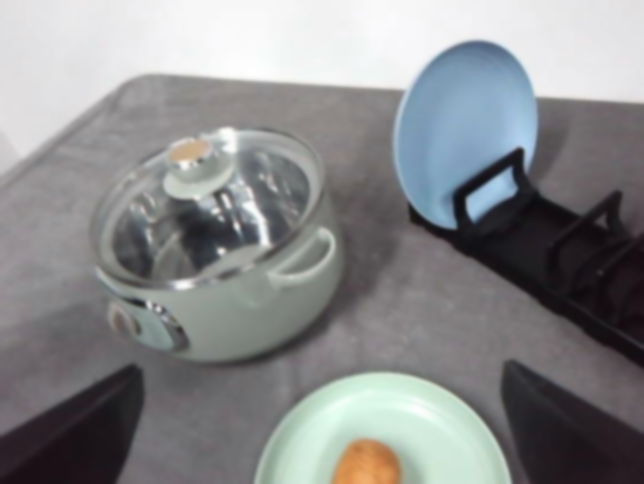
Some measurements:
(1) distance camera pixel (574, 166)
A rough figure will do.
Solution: 0.67 meters
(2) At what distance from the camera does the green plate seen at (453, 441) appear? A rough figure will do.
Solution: 0.44 meters
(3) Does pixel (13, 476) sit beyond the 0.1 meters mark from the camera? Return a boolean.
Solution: False
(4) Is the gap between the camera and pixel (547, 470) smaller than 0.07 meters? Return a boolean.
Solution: False
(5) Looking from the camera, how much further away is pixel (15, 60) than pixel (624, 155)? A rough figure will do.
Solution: 0.65 meters
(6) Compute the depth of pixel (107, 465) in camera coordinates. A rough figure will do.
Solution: 0.10 meters
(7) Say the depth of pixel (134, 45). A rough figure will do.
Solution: 1.10 meters
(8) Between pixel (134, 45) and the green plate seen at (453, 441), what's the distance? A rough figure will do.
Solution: 1.01 meters
